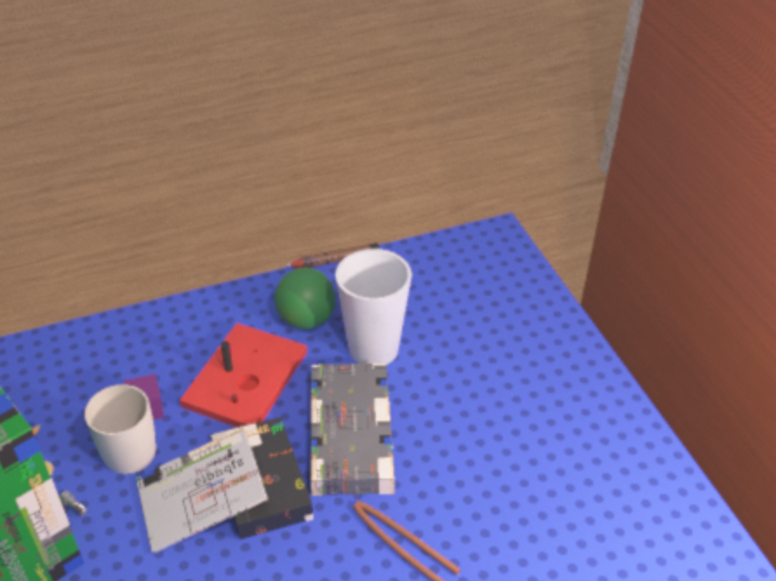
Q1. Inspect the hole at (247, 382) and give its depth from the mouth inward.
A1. about 1.0cm

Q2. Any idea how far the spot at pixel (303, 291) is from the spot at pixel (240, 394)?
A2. about 12.6cm

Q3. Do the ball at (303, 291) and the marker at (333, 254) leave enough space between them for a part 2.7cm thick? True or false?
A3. true

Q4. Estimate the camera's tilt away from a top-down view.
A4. about 46 deg

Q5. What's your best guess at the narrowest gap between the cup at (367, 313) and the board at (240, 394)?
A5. about 4.4cm

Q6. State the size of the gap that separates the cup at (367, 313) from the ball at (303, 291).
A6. about 2.2cm

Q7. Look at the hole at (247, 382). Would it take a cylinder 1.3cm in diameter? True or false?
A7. true

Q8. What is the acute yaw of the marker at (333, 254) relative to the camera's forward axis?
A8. about 73 deg

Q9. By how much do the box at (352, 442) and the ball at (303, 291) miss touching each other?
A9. about 5.7cm

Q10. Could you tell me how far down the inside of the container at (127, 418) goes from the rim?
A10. about 6.4cm

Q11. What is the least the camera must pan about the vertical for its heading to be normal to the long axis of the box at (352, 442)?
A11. about 87 deg

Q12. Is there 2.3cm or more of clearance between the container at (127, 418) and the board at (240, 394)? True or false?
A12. true

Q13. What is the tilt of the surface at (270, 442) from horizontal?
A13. about 0 deg

